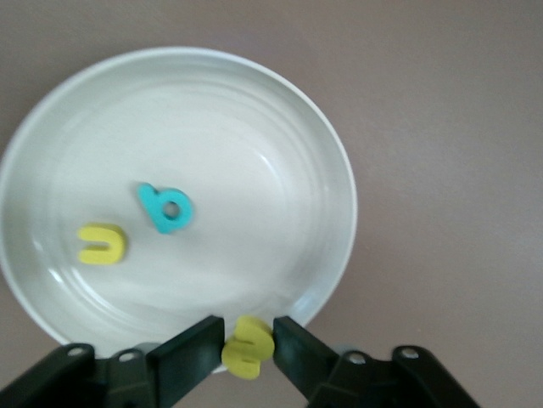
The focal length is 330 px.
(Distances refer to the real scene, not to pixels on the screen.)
**Question:** Can you estimate how far pixel (19, 83) is from pixel (425, 45)?
**Answer:** 24.2 cm

**Question:** What's the depth to pixel (19, 83)?
**Answer:** 16.7 cm

**Question:** What is the distance between the camera and pixel (495, 109)?
**Answer:** 24.8 cm

